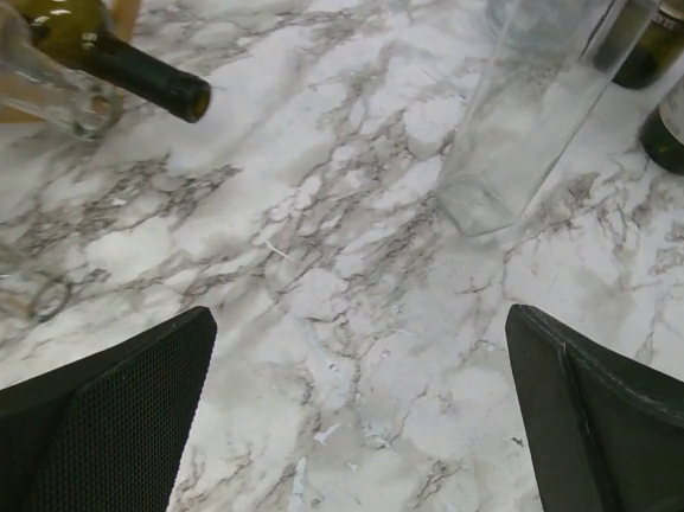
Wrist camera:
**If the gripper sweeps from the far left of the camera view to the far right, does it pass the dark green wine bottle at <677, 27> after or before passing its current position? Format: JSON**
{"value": "after"}

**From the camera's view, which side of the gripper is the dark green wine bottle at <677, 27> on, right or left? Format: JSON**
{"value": "right"}

